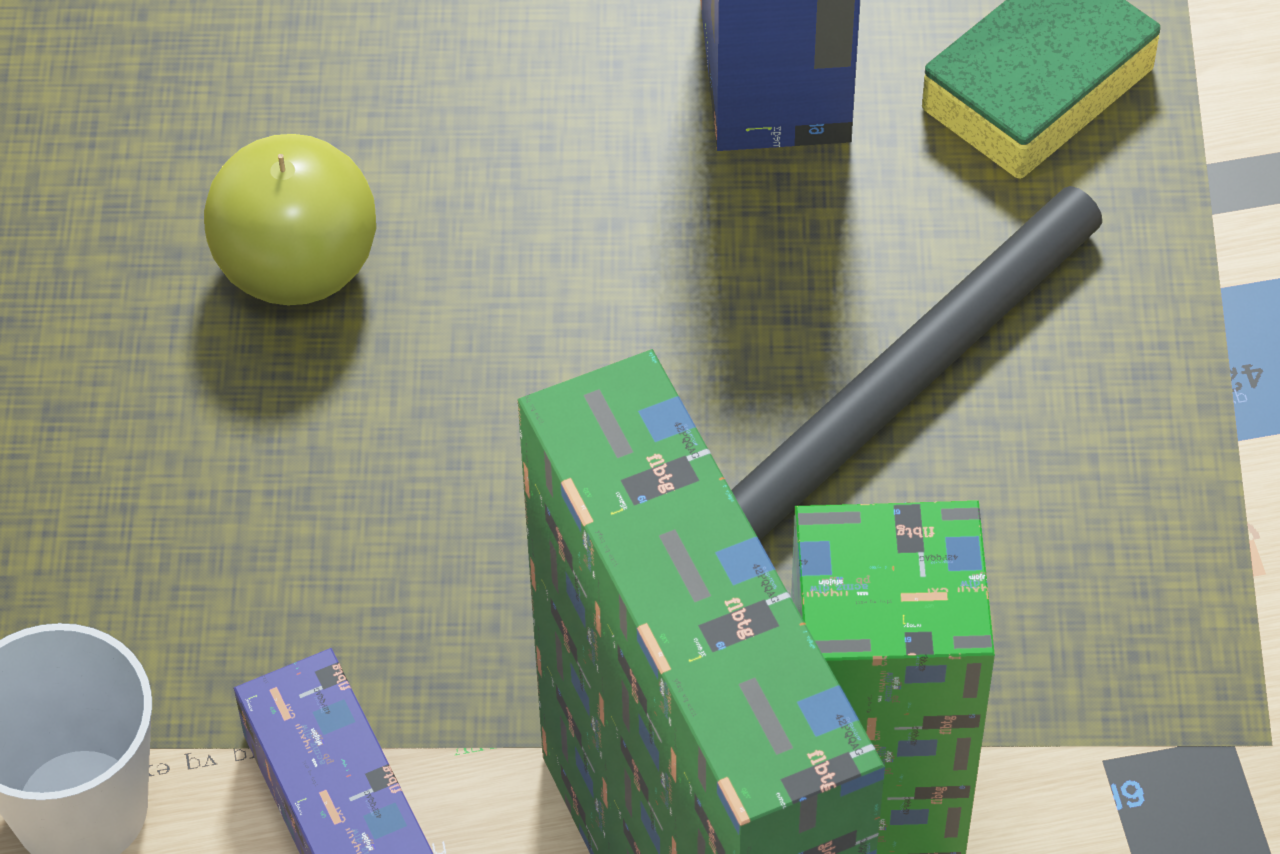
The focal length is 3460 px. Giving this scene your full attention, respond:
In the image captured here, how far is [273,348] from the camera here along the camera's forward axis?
5.233 ft

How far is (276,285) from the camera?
1.568 m

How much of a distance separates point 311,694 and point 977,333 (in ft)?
1.164

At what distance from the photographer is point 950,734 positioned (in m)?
1.306

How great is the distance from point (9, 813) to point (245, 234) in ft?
0.985

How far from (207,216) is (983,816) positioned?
0.445 m

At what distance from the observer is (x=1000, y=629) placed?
4.941ft

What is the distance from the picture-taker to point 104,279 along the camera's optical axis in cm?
161.9

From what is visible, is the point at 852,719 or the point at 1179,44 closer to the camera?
the point at 852,719

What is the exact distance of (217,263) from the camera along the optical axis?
1.583 metres

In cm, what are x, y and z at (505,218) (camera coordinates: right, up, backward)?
(-6.4, 9.8, -163.6)

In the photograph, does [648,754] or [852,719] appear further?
[648,754]

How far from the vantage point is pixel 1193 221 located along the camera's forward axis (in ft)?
5.351

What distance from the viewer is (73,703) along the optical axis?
1449 mm

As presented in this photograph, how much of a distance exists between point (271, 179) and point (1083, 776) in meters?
0.448

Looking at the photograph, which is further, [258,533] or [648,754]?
[258,533]

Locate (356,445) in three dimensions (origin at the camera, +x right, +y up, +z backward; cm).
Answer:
(-12.8, -0.8, -156.4)

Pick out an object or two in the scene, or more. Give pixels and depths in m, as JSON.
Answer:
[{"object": "sponge", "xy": [1038, 74], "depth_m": 1.641}]
